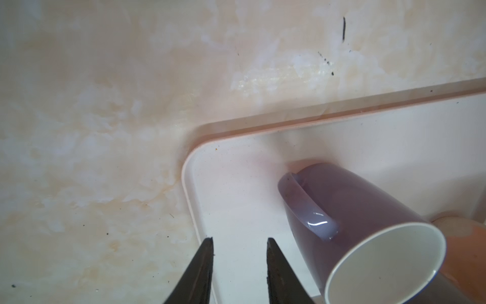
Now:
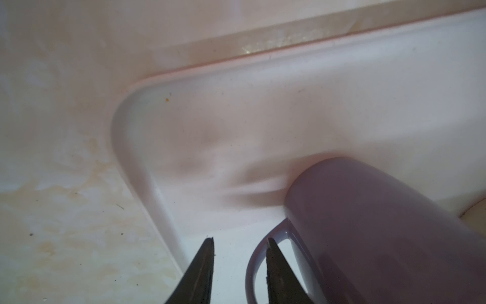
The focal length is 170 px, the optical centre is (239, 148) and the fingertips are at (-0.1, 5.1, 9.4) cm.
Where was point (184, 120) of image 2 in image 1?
[224, 160]
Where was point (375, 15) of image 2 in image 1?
[336, 106]
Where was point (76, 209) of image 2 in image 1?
[143, 216]
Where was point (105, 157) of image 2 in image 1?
[171, 181]
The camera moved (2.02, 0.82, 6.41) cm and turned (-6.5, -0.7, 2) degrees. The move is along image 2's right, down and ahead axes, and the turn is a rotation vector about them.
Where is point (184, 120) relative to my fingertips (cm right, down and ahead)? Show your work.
Same point in image 1: (224, 160)
Lens distortion: small
With the camera's turn undone = (224, 160) rotated by (6.5, 0.7, -2) degrees = (226, 141)
Shift in x = 226 - 184 = 42 px
Pixels from centre = 226 - 239 = -13 px
Depth = (focal length * move right - pixels from centre * move ahead) / shift = (170 * 2.02 - (-13) * 6.41) / 42 = (343.4 - (-83.33)) / 42 = 426.73 / 42 = 10.2 cm
Right of the camera = (x - centre x) * depth / focal length = (184 - 239) * 10.2 / 170 = -3.3 cm
Down from the camera = (y - centre y) * depth / focal length = (120 - 148) * 10.2 / 170 = -1.7 cm
Offset = (right, down, depth) - fingertips = (-3.3, -1.7, 10.2) - (-0.1, 5.1, 9.4) = (-3.2, -6.8, 0.8) cm
If I closed now, would that point be between the fingertips? no
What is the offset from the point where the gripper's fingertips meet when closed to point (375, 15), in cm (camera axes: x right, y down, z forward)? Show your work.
Same point in image 1: (336, 106)
Lens distortion: small
With the camera's turn undone = (336, 106) rotated by (6.5, 0.7, -2) degrees = (340, 81)
Shift in y = 81 - 15 = 66 px
Pixels from centre = 81 - 148 = -67 px
Depth = (focal length * move down - pixels from centre * move ahead) / shift = (170 * 0.82 - (-67) * 6.41) / 66 = (139.4 - (-429.47)) / 66 = 568.87 / 66 = 8.6 cm
Right of the camera: about 6.9 cm
Down from the camera: about -6.3 cm
Offset = (right, down, depth) - fingertips = (6.9, -6.3, 8.6) - (-0.1, 5.1, 9.4) = (7.0, -11.4, -0.8) cm
If I closed now, would that point be between the fingertips? no
